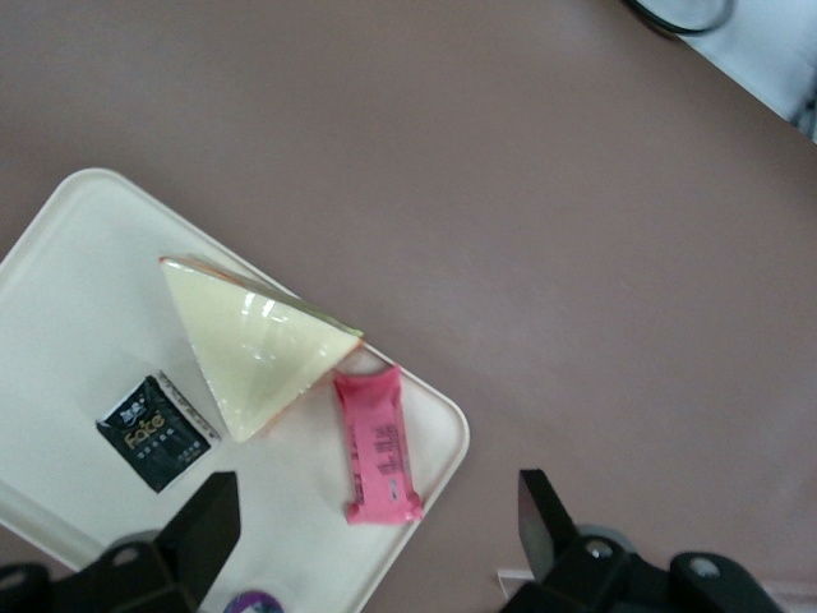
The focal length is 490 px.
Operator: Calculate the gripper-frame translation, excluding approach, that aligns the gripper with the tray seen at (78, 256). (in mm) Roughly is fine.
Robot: Left 260 mm, up 64 mm.
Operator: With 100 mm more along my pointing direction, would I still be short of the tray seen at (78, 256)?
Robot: Yes.
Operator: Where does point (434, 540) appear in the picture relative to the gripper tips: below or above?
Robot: Below.
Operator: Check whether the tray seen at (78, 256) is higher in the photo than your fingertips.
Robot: Yes.
